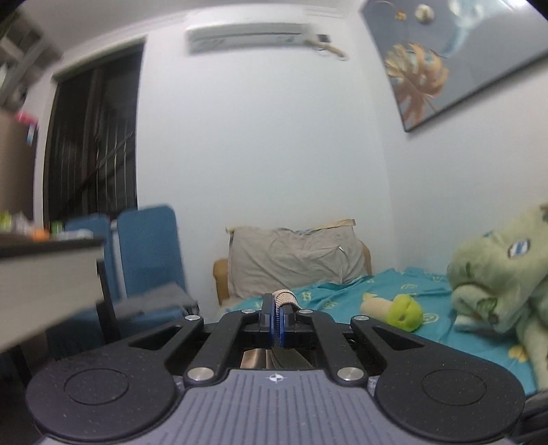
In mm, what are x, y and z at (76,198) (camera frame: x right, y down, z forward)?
(-1438, -274, 1406)

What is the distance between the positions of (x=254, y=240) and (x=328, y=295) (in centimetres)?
45.9

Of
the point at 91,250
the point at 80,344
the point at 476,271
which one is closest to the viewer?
the point at 476,271

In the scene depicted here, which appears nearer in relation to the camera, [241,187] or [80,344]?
[80,344]

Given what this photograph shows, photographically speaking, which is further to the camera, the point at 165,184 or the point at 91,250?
the point at 165,184

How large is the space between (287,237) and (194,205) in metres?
0.565

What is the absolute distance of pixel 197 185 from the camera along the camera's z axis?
1.414 m

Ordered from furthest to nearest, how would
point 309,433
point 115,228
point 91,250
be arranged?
point 115,228 > point 91,250 > point 309,433

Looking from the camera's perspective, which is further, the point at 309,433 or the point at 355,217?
the point at 355,217

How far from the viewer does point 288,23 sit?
1.246m

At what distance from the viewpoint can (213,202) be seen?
142.0cm

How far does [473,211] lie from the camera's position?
2.771ft

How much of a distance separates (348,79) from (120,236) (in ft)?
5.882

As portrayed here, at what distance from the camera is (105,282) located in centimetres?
70.0

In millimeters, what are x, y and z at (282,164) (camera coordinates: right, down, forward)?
(35, -423, 1452)

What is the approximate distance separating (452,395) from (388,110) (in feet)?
5.424

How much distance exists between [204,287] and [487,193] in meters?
1.490

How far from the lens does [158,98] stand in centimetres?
137.5

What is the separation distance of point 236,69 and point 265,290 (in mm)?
1399

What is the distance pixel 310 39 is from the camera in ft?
4.746

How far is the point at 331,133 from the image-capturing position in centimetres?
147.8

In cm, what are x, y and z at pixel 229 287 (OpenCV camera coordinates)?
(-22.9, 25.2, 123.7)

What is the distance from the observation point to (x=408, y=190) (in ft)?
4.356
